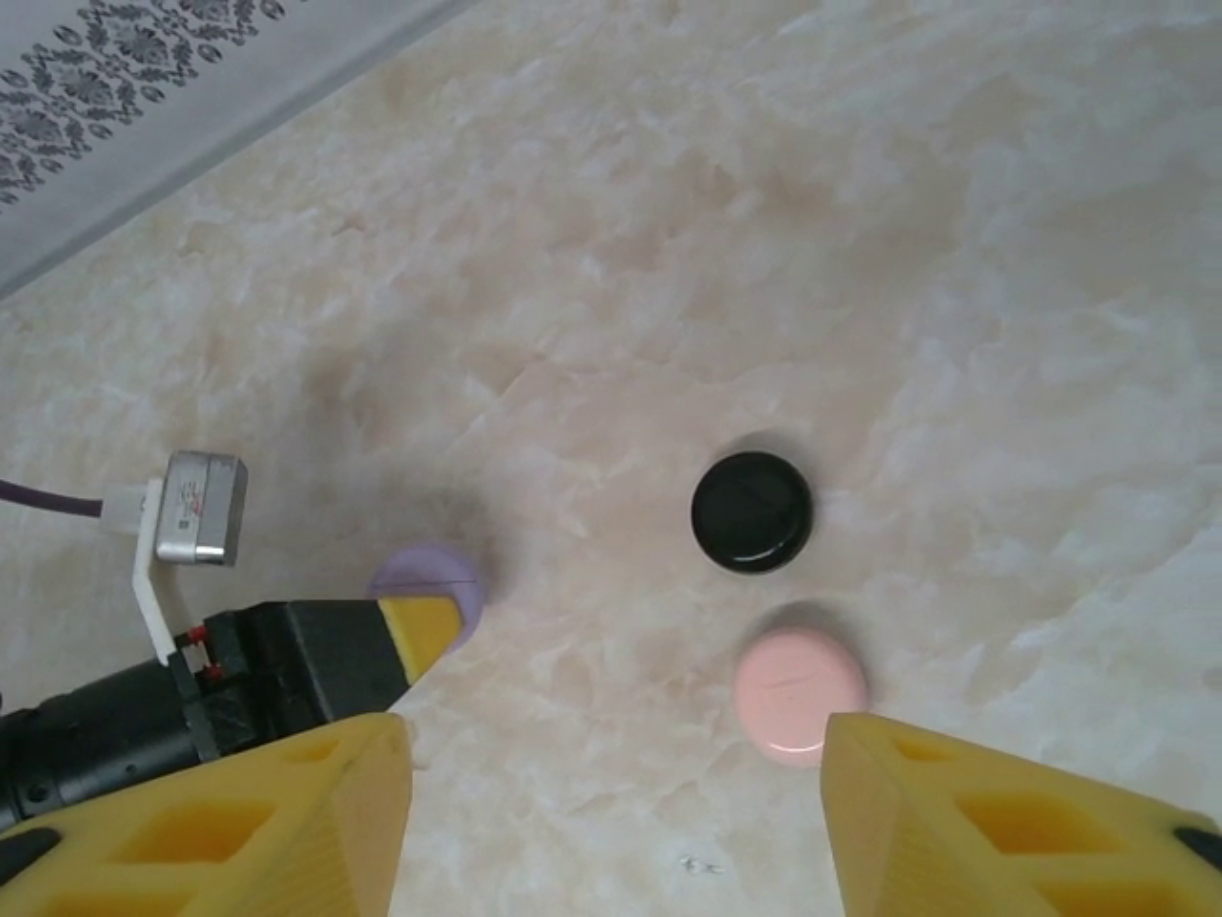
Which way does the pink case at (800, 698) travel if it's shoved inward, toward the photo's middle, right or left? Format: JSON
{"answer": "left"}
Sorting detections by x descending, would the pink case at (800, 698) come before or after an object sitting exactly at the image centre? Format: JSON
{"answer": "before"}
